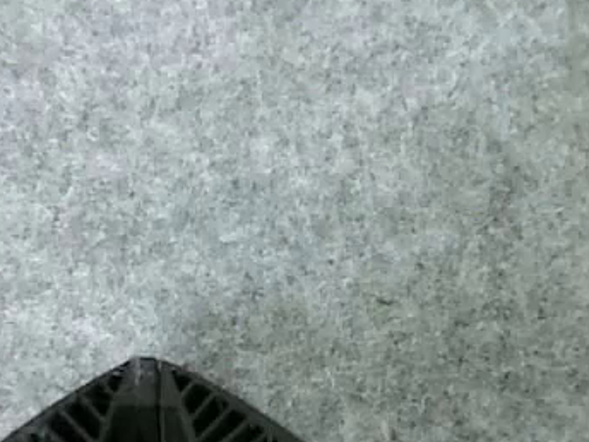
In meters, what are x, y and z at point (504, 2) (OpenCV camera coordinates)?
(0.034, -0.036, 0.137)

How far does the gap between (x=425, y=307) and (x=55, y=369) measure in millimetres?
64

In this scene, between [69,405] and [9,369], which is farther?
[9,369]

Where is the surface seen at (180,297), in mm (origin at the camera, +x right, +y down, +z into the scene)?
(-19, 13, 133)

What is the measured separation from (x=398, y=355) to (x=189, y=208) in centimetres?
4.3

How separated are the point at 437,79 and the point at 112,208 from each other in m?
0.059

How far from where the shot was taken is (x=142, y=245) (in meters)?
0.134

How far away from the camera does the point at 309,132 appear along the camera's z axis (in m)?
0.135

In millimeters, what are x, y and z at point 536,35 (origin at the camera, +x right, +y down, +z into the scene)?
(39, -30, 137)

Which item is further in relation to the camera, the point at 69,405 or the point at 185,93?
the point at 185,93

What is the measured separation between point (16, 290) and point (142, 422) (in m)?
0.037

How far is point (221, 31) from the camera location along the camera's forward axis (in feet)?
0.451

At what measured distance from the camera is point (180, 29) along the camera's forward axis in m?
0.138

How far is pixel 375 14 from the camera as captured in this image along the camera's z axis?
0.137m

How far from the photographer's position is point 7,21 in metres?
0.138

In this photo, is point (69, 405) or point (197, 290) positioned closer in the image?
point (69, 405)

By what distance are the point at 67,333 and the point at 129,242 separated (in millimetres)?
19

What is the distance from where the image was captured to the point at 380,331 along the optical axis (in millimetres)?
132

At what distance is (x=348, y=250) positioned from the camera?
133 millimetres

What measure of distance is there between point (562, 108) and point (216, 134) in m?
0.057

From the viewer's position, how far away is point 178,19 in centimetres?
13.8
